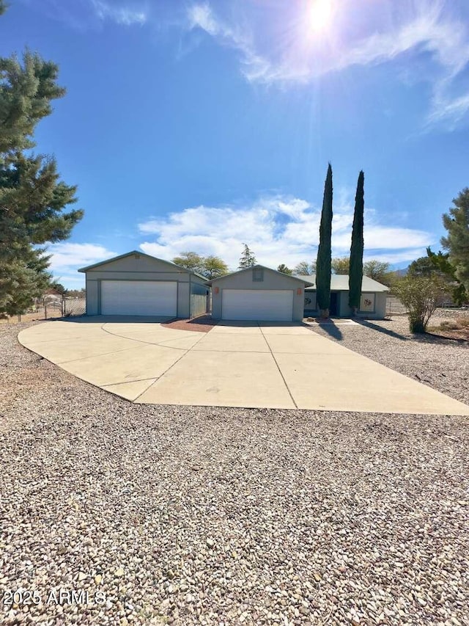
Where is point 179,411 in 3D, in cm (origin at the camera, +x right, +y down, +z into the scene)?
(-77, 136, 381)

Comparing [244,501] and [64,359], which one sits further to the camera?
[64,359]

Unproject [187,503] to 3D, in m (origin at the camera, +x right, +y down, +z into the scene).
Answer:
(-0.36, 1.49, 2.14)

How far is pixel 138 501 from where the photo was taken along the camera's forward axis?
2.15 meters

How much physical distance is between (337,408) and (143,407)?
2.78 m

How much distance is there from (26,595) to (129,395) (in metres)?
2.95

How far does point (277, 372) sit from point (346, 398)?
167cm

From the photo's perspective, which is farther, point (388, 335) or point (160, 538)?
point (388, 335)

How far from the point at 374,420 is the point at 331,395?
0.89 meters

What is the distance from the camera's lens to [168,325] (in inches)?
537

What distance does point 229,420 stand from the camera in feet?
11.7

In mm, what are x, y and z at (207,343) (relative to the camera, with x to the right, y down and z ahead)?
(-878, 1010, 9008)

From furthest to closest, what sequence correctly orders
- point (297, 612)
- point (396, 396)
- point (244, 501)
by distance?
1. point (396, 396)
2. point (244, 501)
3. point (297, 612)

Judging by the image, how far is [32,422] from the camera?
133 inches

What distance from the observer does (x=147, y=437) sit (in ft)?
10.2

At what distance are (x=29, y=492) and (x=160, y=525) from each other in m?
1.15

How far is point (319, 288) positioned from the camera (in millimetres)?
19188

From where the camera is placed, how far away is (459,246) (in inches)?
481

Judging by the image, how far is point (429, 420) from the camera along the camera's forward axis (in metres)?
3.69

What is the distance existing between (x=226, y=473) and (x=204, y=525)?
0.59 m

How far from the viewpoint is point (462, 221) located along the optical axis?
12.1 meters

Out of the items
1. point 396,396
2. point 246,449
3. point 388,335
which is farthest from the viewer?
point 388,335

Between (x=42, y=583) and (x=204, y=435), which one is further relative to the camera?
(x=204, y=435)
